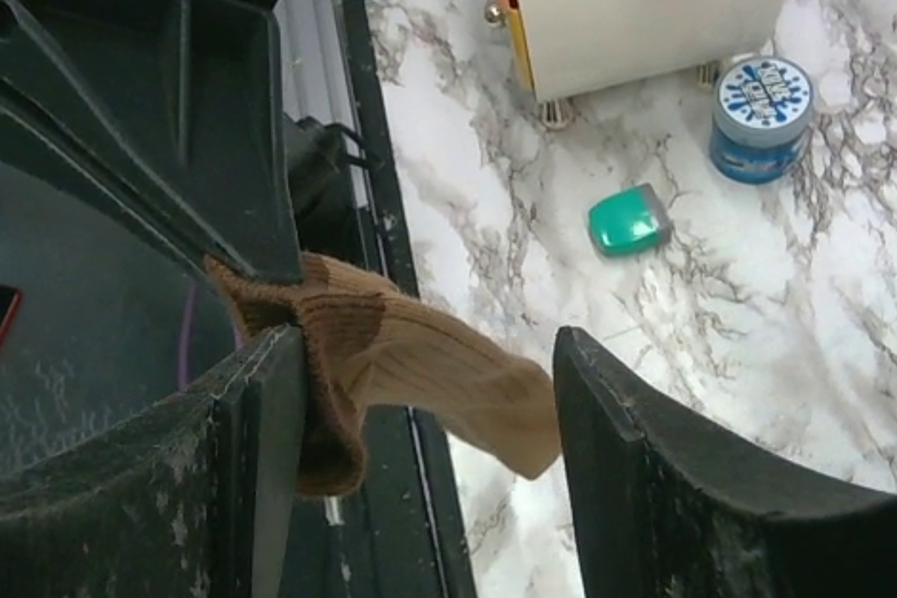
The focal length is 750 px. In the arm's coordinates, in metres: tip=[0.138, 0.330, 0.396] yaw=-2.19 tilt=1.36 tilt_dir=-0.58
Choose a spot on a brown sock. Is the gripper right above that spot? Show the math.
Brown sock: at (380, 348)
Going straight down, the gripper lands at: (571, 544)
Offset right in the picture ≈ -0.018 m
Offset up in the picture ≈ 0.010 m
Picture right, in the arm's axes = (cos(yaw), sin(yaw)) = (cos(-2.19), sin(-2.19)) = (-0.580, -0.814)
Picture up, in the arm's axes = (-sin(yaw), cos(yaw)) = (0.814, -0.580)
Move = offset right · picture right + offset up · picture up = -0.018 · (-0.580, -0.814) + 0.010 · (0.814, -0.580) = (0.019, 0.009) m
New position = tip + move = (0.138, 0.330) + (0.019, 0.009) = (0.157, 0.339) m
Length of the move = √(0.019² + 0.009²) = 0.021 m
Lined up (within 0.02 m)? 0.021 ≥ 0.02, so no
